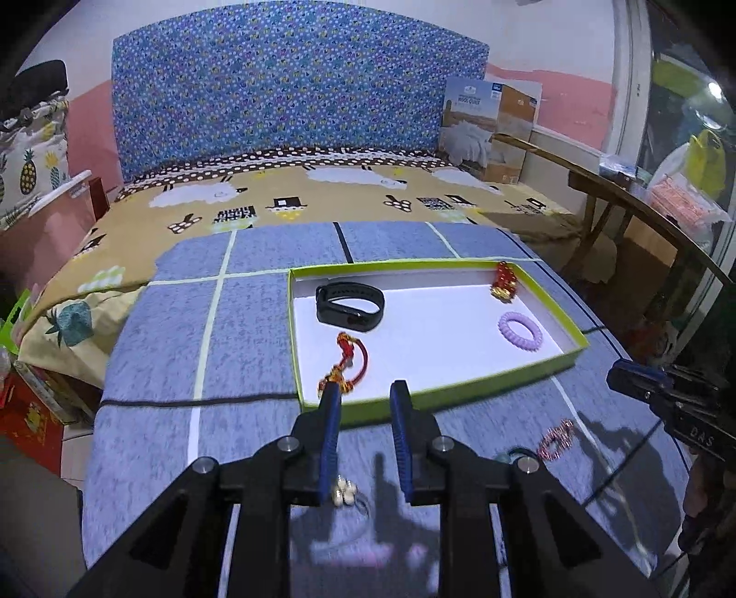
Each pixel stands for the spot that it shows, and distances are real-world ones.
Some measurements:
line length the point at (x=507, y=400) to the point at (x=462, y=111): 145.1 centimeters
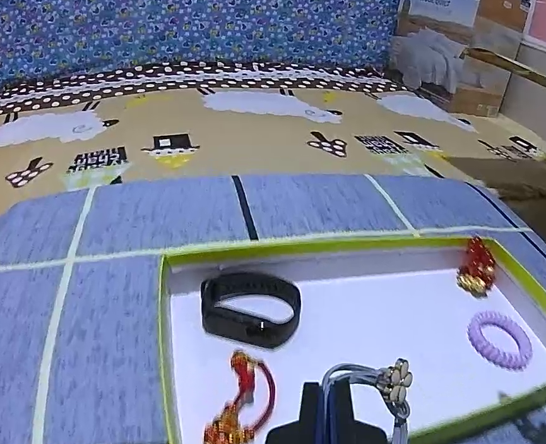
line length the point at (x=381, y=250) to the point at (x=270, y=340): 11.9 centimeters
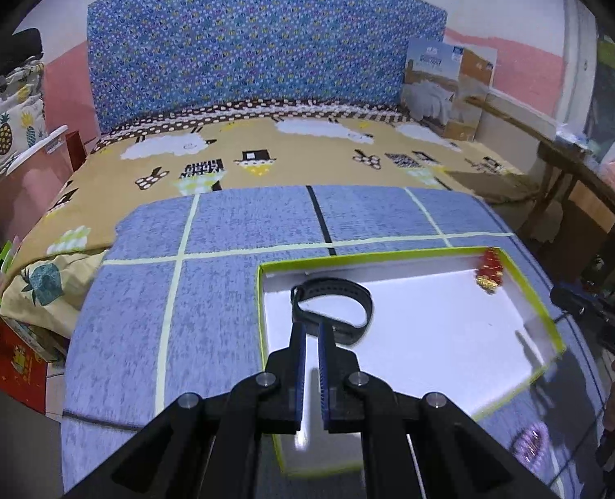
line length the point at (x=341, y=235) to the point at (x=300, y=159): 39.4 centimeters
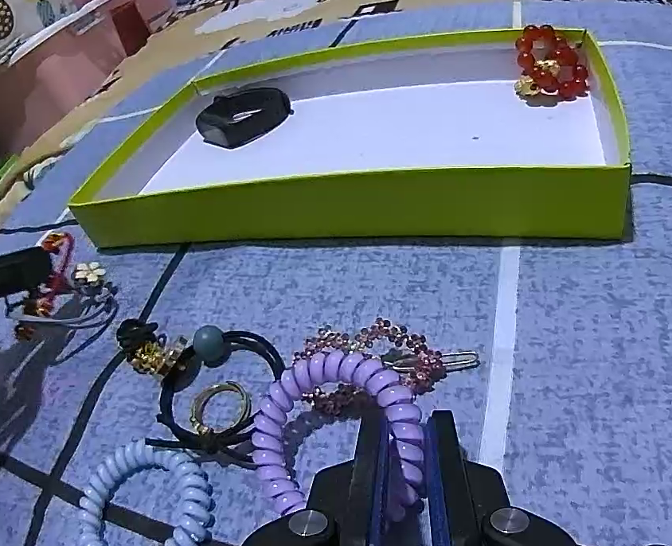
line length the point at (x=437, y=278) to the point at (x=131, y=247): 17.4 centimeters
